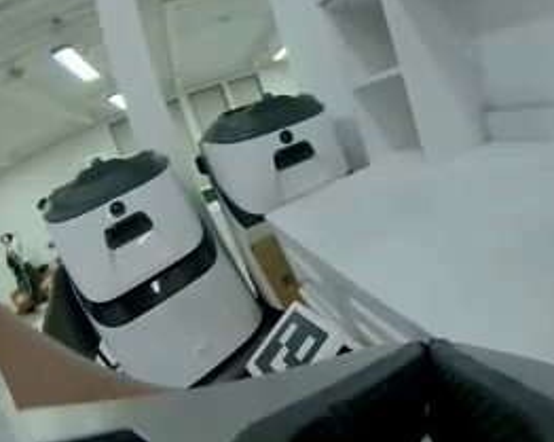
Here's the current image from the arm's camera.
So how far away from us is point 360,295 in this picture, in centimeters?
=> The depth is 43.3 cm.
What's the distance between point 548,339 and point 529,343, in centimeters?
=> Roughly 1.7 cm in a straight line.
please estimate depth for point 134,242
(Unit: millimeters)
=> That's 1237 mm.
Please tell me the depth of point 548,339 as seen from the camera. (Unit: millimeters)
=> It's roughly 195 mm from the lens.
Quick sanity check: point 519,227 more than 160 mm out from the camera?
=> Yes.
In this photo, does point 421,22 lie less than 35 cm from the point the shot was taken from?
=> No.
